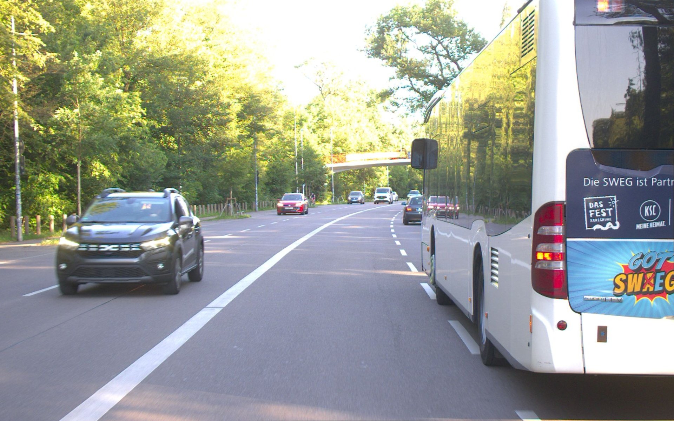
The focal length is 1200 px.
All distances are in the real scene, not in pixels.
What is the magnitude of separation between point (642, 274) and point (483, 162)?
16.2ft

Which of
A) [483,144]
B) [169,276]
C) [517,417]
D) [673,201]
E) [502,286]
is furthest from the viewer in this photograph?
[169,276]

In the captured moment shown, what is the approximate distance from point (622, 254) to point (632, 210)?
246 mm

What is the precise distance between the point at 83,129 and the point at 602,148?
137 feet

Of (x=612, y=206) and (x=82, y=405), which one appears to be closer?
(x=612, y=206)

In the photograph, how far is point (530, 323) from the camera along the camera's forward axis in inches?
317

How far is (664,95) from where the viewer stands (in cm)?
662

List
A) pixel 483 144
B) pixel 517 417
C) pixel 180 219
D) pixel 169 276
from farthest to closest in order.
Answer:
pixel 180 219 → pixel 169 276 → pixel 483 144 → pixel 517 417

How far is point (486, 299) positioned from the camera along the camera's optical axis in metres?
10.8

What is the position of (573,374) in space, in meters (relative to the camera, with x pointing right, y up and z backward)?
(1.32, -0.92, -6.64)

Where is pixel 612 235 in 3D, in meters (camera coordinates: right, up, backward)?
(1.52, -0.16, -6.58)

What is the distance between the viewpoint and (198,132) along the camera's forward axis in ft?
221

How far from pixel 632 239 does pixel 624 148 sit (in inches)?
19.5

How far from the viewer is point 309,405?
29.1ft

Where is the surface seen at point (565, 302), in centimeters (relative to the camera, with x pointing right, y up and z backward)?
(129, -54, -677)

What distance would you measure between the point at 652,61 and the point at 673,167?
1.95 ft

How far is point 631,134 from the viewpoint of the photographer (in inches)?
258

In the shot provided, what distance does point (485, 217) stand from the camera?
11.1 m

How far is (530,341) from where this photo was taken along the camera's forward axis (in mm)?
8079

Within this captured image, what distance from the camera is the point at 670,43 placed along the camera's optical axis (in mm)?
6556

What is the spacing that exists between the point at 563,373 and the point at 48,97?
1504 inches

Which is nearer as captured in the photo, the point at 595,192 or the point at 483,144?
the point at 595,192

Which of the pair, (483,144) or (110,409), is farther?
(483,144)
